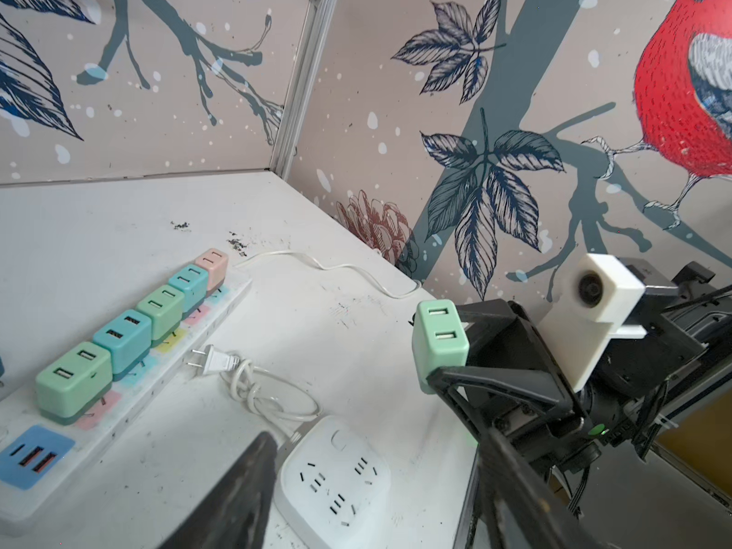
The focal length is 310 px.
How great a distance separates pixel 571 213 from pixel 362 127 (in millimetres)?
476

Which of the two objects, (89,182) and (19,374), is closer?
(19,374)

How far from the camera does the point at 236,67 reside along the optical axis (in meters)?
0.647

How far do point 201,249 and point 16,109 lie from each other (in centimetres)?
29.0

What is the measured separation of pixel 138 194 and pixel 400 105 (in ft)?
1.719

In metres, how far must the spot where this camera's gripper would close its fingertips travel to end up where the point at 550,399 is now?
0.142

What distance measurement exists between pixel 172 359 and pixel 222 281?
0.117m

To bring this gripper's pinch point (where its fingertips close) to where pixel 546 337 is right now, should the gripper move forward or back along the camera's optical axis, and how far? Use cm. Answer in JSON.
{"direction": "forward", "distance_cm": 13.6}

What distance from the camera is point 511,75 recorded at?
0.533 metres

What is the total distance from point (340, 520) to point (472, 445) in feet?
0.772

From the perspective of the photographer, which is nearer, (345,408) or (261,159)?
(345,408)

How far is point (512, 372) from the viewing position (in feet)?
0.631

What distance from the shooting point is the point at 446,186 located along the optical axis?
2.166 feet

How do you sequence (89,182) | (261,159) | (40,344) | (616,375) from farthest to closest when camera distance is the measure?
(261,159)
(89,182)
(40,344)
(616,375)

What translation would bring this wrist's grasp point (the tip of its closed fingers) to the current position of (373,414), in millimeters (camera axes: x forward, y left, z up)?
(315, -8, -123)

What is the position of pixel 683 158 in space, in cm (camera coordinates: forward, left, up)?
(45.9, -49.5, 16.9)

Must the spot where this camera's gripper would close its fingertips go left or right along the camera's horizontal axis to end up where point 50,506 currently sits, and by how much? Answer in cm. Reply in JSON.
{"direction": "left", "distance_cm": 23.0}

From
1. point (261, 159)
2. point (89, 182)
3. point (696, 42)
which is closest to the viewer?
point (696, 42)

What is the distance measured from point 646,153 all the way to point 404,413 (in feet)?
1.777

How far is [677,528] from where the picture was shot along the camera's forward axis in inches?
18.83

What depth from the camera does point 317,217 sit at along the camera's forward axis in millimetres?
750

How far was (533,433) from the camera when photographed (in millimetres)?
203

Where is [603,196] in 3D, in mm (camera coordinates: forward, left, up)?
(526, -418, 129)

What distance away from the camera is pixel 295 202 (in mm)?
756

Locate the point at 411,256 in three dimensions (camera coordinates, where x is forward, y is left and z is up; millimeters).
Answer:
(765, -113, 43)

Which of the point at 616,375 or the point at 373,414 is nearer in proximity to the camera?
the point at 616,375

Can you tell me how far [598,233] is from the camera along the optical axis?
1.798 ft
